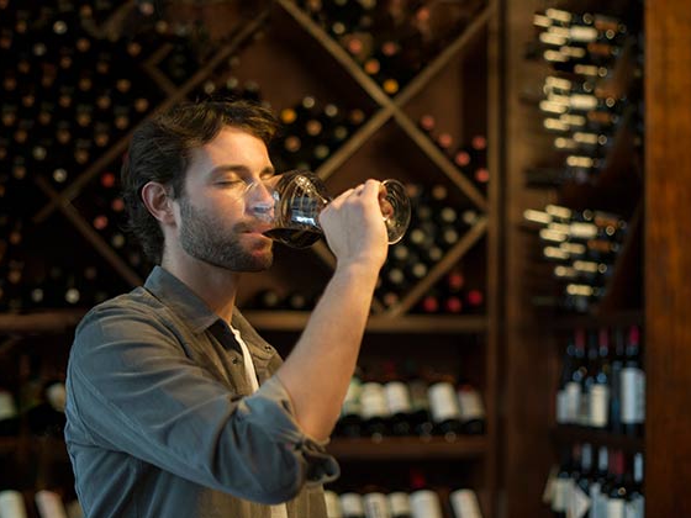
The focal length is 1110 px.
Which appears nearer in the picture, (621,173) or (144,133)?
(144,133)

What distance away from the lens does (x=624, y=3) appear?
3.23 metres

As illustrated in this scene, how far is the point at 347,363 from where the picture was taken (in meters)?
1.12

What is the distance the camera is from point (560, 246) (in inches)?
133

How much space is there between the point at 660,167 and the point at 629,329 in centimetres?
52

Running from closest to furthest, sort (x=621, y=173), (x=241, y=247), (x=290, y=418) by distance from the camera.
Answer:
(x=290, y=418) → (x=241, y=247) → (x=621, y=173)

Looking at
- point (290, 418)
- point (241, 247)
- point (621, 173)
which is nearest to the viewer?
point (290, 418)

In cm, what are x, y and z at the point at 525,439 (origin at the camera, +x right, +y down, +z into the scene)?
(56, 57, 348)

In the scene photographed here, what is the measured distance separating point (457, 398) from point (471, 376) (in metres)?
0.16

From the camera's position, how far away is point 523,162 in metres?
3.50

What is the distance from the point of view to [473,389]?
3533 mm

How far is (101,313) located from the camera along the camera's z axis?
4.12 feet

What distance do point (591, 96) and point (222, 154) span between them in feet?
6.89

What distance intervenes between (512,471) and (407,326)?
568mm

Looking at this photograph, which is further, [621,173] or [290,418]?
[621,173]

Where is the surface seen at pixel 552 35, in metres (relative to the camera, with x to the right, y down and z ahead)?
(0.63, -0.69, 3.41)

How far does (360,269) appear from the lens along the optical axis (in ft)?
3.79

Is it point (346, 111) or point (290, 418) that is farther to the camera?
point (346, 111)

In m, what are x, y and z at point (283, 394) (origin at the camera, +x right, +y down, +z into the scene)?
(-0.06, 0.13, 1.09)

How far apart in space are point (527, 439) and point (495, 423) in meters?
0.11

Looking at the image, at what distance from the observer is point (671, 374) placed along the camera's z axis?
277 centimetres

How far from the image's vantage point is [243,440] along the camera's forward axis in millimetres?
1060

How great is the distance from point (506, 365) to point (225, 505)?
235 centimetres
